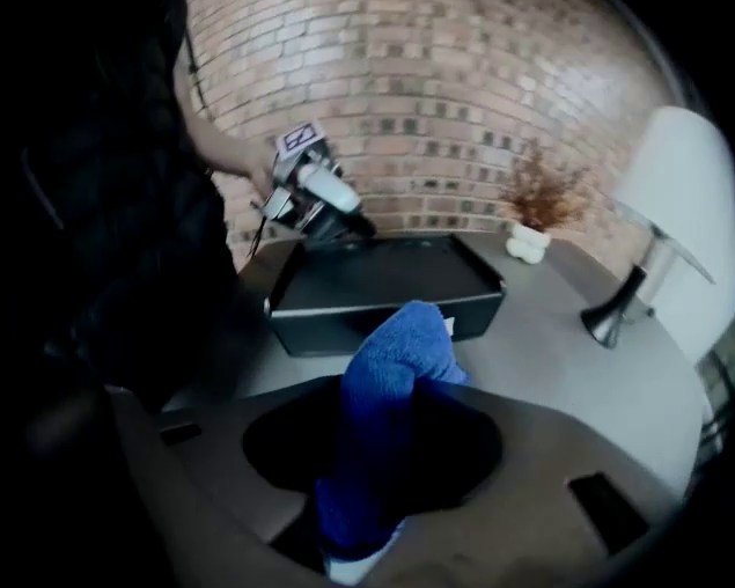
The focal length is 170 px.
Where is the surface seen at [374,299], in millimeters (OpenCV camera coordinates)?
(7, 5, 164)

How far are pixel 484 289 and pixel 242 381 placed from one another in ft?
0.972

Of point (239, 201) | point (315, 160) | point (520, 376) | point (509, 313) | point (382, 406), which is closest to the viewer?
point (382, 406)

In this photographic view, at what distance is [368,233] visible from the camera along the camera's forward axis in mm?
253

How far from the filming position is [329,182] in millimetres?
178

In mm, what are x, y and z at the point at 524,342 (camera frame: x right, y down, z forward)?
(218, 68, 189)

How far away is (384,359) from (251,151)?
33.5 centimetres

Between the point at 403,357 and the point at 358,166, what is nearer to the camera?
the point at 403,357

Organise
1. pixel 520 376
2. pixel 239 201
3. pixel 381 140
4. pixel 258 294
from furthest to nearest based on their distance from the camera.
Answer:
pixel 239 201 → pixel 381 140 → pixel 258 294 → pixel 520 376

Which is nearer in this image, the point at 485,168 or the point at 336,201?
the point at 336,201

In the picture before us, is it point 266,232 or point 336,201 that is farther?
point 266,232

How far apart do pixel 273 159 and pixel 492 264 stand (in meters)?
0.459

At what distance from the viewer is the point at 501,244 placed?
1.363 feet

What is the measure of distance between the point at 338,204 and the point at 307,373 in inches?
7.62

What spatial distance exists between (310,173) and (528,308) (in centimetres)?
39.1

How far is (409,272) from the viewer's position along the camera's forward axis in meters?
0.196

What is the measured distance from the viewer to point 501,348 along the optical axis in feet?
0.616

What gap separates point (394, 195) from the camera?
20.76 inches

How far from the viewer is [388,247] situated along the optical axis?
248mm

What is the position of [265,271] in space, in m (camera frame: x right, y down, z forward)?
(-0.231, -0.051, 0.362)

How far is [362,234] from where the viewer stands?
0.257 metres

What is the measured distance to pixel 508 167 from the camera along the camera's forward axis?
424 mm
